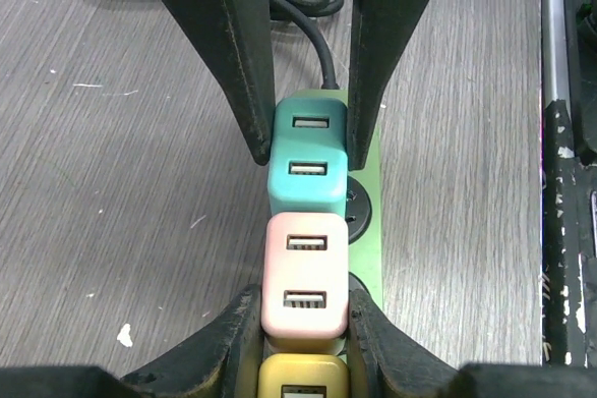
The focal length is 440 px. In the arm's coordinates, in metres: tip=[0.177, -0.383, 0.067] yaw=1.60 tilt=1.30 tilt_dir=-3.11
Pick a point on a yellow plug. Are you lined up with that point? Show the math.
Yellow plug: at (302, 391)
Going straight down, the gripper lands at: (302, 299)
Gap right in the picture ~ 0.000 m
Gap up in the picture ~ -0.032 m
Picture right, in the arm's axes = (cos(yaw), sin(yaw)) = (cos(1.60), sin(1.60)) = (-0.029, 1.000)
Picture up, in the arm's axes = (-sin(yaw), cos(yaw)) = (-1.000, -0.029)
Move = gap right * picture right + gap up * picture up = 0.000 * (-0.029, 1.000) + (-0.032) * (-1.000, -0.029) = (0.032, 0.001) m
New position = tip + move = (0.177, -0.383) + (0.032, 0.001) = (0.209, -0.382) m
Distance to move = sqrt(0.032**2 + 0.001**2) = 0.032 m
Lined up (within 0.02 m)? 0.032 >= 0.02, so no
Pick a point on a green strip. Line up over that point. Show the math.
Green strip: at (365, 249)
Going straight down, the gripper lands at: (302, 299)
Gap right in the picture ~ 0.026 m
Gap up in the picture ~ 0.029 m
Picture right, in the arm's axes = (cos(yaw), sin(yaw)) = (cos(1.60), sin(1.60)) = (-0.029, 1.000)
Picture up, in the arm's axes = (-sin(yaw), cos(yaw)) = (-1.000, -0.029)
Move = gap right * picture right + gap up * picture up = 0.026 * (-0.029, 1.000) + 0.029 * (-1.000, -0.029) = (-0.030, 0.025) m
New position = tip + move = (0.177, -0.383) + (-0.030, 0.025) = (0.147, -0.358) m
Distance to move = sqrt((-0.030)**2 + 0.025**2) = 0.039 m
Lined up before the move (within 0.02 m)? 0.039 >= 0.02, so no
